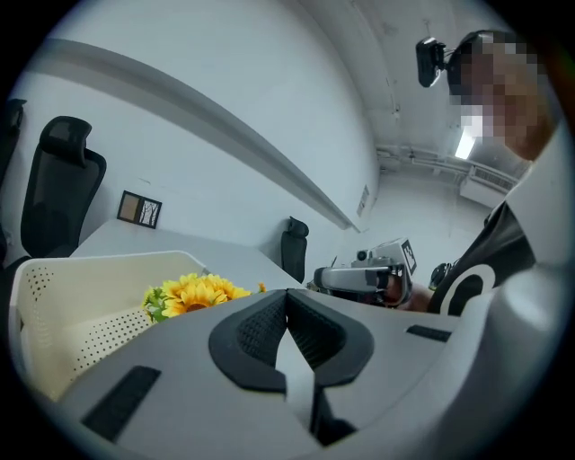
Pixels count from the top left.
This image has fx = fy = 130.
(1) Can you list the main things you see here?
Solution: I can see a basket, yellow flowers, a table, office chairs, a small framed item, black gripper jaws and a person holding a device.
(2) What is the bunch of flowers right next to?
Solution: A perforated plastic basket
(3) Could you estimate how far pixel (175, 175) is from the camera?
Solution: 22.6 in
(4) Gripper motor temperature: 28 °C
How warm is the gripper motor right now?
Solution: The gripper motor is at 28 °C.
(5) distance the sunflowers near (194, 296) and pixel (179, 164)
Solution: 28.7 in
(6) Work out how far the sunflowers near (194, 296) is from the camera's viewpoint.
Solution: 6.6 in
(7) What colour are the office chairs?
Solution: Black
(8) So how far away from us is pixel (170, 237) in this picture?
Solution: 22.7 in
